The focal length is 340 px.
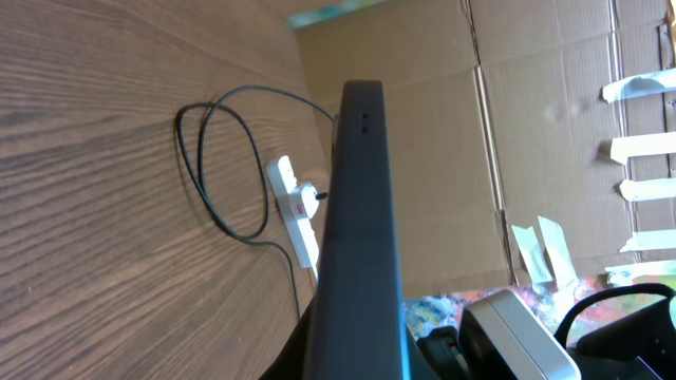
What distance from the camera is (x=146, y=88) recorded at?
330 millimetres

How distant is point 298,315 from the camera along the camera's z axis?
57.6 cm

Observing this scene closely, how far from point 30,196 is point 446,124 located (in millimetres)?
854

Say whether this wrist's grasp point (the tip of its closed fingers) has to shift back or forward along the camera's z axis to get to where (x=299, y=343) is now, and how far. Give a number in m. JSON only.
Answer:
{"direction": "back", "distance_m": 0.029}

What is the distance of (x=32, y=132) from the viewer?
0.221 meters

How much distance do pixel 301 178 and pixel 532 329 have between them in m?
0.616

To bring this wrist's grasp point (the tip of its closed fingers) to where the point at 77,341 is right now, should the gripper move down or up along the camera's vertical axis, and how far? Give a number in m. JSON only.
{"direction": "down", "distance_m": 0.065}

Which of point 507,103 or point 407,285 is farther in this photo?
point 407,285

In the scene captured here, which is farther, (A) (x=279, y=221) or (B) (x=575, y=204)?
(B) (x=575, y=204)

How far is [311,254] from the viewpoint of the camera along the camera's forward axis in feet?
2.066

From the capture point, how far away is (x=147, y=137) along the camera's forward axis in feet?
1.046

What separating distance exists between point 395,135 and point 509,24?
38.6 cm

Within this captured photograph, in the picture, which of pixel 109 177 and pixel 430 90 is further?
pixel 430 90

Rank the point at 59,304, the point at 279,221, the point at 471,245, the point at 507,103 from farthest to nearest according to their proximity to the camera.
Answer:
1. the point at 471,245
2. the point at 507,103
3. the point at 279,221
4. the point at 59,304

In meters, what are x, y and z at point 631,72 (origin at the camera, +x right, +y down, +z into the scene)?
(0.703, -0.285, 0.817)

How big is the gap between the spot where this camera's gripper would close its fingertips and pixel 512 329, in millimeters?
93

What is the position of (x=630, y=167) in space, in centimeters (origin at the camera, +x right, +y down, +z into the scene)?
(72.9, -5.9, 85.0)

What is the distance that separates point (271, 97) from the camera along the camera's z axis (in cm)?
65.7

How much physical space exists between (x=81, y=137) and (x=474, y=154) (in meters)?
0.849

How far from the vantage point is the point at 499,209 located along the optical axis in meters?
0.912

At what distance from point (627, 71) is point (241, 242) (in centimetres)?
97.1

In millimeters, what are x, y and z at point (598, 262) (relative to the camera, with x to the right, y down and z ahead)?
(686, 190, 898)

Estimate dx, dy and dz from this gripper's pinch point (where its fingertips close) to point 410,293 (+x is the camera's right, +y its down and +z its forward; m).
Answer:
(0.210, 0.268, 0.907)

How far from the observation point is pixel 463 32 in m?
0.861

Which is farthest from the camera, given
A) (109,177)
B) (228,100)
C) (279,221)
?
(279,221)

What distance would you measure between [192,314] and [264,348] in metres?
0.156

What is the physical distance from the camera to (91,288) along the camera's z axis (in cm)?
23.8
